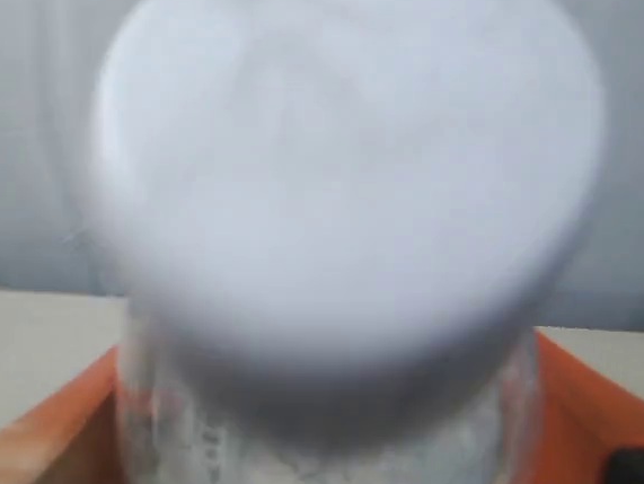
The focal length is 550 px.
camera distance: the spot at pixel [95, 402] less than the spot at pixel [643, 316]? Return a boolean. True
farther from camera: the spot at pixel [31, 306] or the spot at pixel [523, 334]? spot at pixel [31, 306]
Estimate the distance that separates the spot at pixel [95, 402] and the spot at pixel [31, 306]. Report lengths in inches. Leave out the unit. 23.6
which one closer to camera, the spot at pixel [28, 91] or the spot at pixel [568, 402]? spot at pixel [568, 402]
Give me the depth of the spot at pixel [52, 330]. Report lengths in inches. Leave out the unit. 23.1
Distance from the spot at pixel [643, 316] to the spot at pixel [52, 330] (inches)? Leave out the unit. 25.8
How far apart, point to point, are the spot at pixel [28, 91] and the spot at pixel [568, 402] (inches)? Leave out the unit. 25.5
